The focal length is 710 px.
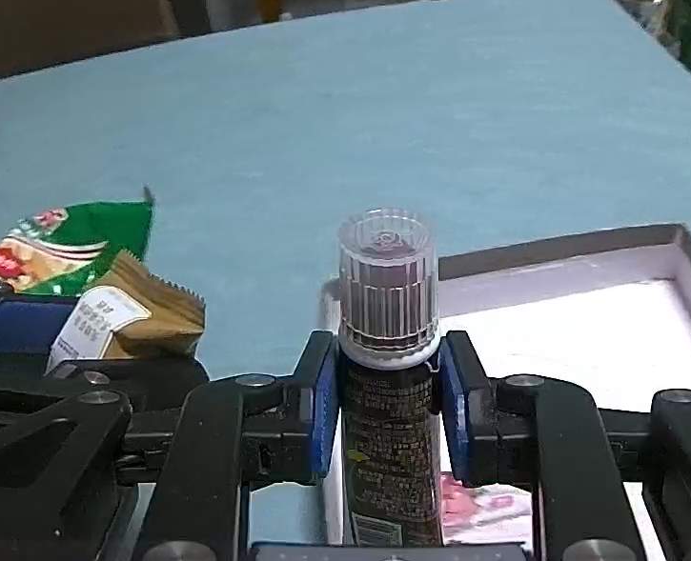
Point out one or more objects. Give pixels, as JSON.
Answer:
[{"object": "clear ribbed cap", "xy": [386, 290]}]

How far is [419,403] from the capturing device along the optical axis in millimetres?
121

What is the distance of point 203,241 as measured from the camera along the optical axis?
44.5 centimetres

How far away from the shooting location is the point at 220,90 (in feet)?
1.961

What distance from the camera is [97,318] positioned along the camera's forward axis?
20.6 centimetres

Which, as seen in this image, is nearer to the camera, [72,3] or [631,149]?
[631,149]

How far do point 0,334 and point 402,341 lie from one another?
0.144 m

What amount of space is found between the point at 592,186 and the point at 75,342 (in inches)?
13.02

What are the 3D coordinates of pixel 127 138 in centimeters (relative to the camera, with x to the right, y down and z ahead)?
(-18.3, -11.4, 56.2)

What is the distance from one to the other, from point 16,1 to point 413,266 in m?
1.288

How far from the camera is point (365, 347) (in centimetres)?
11.5

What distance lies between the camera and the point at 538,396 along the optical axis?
0.094 meters

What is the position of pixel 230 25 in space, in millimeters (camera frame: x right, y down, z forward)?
(-279, -594, 1573)

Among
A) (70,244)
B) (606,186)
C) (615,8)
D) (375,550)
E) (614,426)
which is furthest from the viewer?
(615,8)

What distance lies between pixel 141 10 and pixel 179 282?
92.1 cm

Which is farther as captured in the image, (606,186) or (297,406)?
(606,186)

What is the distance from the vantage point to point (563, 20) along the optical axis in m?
0.602

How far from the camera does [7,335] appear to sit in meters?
0.202
